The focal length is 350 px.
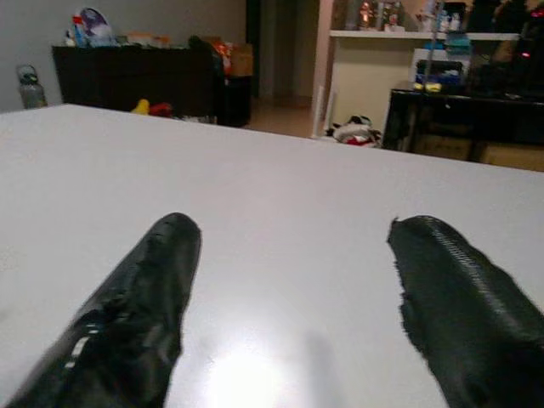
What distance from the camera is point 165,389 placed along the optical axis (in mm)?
68

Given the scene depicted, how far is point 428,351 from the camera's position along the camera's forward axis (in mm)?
79

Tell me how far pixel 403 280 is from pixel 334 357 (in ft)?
0.42

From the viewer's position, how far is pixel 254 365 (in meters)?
0.19

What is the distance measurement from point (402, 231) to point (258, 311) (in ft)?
0.52

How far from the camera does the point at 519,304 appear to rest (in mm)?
62

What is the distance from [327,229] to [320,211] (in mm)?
40

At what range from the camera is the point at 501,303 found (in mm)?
62

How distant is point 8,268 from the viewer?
0.27 metres

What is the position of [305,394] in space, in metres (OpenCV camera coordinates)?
(0.018, 0.102, 0.180)

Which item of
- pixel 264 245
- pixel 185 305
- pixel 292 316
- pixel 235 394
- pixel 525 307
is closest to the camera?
pixel 525 307

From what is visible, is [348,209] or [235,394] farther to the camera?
[348,209]

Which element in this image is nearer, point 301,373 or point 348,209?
point 301,373

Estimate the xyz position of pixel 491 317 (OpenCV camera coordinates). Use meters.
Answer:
(0.040, 0.021, 0.062)

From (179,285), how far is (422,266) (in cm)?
5.8

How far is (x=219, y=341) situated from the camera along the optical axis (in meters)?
0.21

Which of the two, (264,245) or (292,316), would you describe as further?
(264,245)

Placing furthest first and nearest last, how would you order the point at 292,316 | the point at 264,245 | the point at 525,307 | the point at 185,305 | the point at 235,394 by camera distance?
the point at 264,245 > the point at 292,316 > the point at 235,394 > the point at 185,305 > the point at 525,307

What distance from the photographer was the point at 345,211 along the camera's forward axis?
14.81 inches

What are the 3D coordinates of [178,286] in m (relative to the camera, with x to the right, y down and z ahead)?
(-0.022, 0.020, 0.080)

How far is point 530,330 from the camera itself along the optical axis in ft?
0.19

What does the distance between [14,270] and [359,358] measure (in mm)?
262

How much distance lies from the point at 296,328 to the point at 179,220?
6.08 inches
